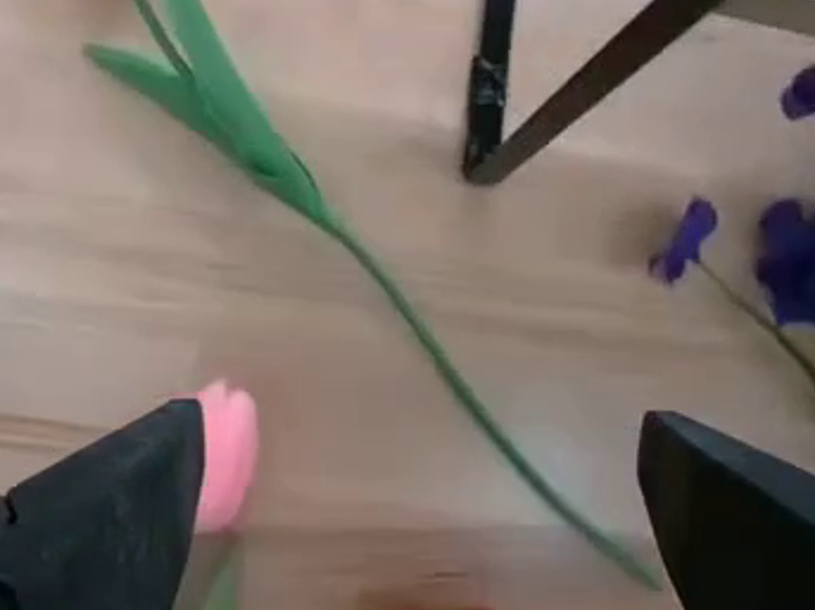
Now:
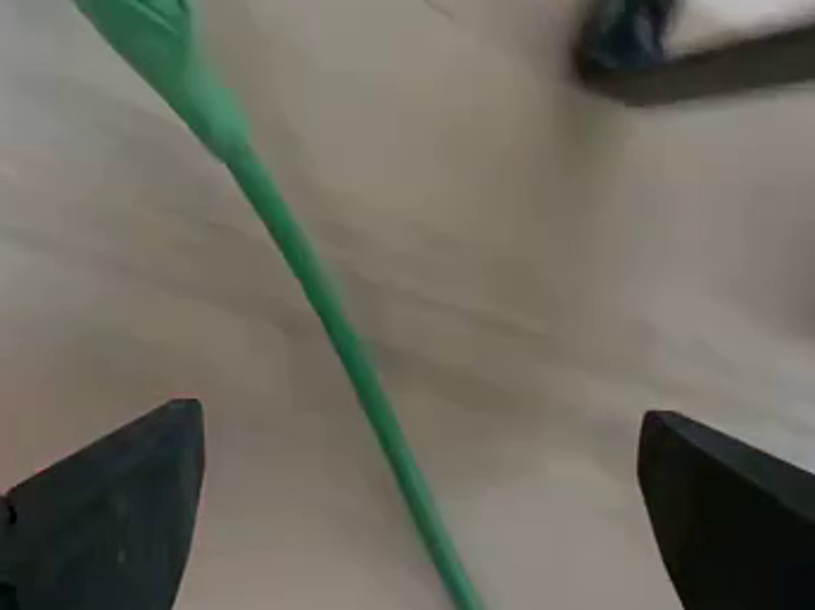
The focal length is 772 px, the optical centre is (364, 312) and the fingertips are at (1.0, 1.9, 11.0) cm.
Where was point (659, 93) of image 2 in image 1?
[499, 174]
